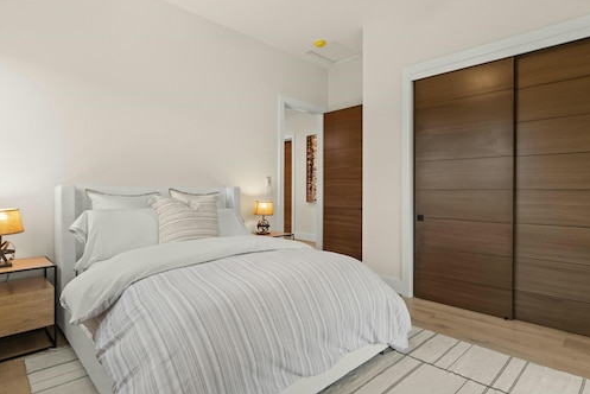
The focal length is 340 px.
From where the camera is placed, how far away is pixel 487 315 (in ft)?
9.45

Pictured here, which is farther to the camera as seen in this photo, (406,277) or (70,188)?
(406,277)

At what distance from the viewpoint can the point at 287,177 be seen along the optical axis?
293 inches

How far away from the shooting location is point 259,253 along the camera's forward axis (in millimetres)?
2101

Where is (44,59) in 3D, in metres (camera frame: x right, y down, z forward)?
(-1.96, -1.08, 2.70)

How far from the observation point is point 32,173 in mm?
2635

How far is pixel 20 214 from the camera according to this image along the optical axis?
2.57m

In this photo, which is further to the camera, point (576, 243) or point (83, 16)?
point (83, 16)

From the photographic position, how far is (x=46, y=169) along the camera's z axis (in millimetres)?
2703

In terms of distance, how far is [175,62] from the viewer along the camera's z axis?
3.48 m

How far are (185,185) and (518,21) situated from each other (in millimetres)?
3332

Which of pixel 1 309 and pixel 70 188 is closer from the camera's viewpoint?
pixel 1 309

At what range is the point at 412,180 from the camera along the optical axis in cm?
337

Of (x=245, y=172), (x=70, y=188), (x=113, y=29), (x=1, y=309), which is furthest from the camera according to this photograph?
(x=245, y=172)

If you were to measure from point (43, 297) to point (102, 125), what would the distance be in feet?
4.96

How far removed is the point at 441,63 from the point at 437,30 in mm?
325

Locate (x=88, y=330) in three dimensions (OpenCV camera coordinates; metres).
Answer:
(-1.08, 0.70, 1.77)

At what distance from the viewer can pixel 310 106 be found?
4.72 metres

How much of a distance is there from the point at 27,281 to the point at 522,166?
3.87 metres

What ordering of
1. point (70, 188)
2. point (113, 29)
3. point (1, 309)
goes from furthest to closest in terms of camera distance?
1. point (113, 29)
2. point (70, 188)
3. point (1, 309)

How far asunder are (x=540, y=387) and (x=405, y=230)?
1.76 m

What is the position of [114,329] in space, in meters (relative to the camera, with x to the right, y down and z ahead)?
(-0.76, 0.56, 1.43)

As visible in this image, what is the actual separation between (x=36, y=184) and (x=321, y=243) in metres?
3.36
